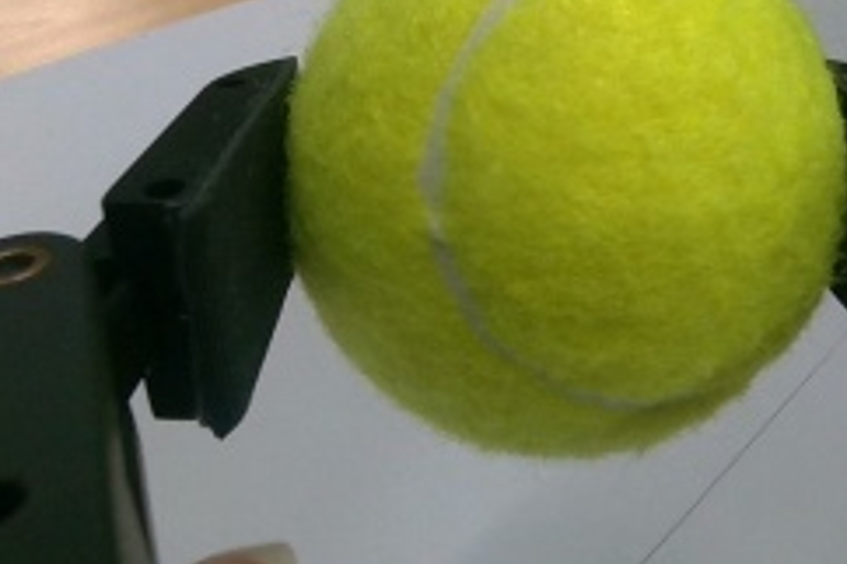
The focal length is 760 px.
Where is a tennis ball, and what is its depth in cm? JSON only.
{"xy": [568, 187], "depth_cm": 7.8}
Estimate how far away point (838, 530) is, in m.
0.252
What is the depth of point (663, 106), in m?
0.079
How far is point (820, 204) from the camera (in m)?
0.089
